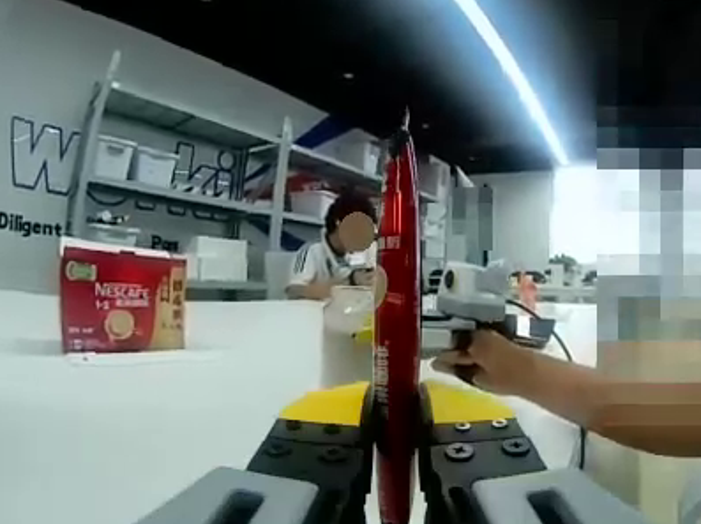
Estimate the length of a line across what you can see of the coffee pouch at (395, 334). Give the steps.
Real size ≈ 1.3 cm
Edges: (375, 334), (421, 334)
Size in the image = 421 - 375 = 46 px
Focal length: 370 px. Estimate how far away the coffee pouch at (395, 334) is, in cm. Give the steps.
Depth = focal length × real size / size in the image = 370 × 1.3 / 46 = 10.5 cm
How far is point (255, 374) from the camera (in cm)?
52.1
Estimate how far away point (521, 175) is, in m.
5.189
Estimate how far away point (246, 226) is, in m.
3.109
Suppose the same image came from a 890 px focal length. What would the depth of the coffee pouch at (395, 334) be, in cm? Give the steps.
Depth = focal length × real size / size in the image = 890 × 1.3 / 46 = 25.2 cm
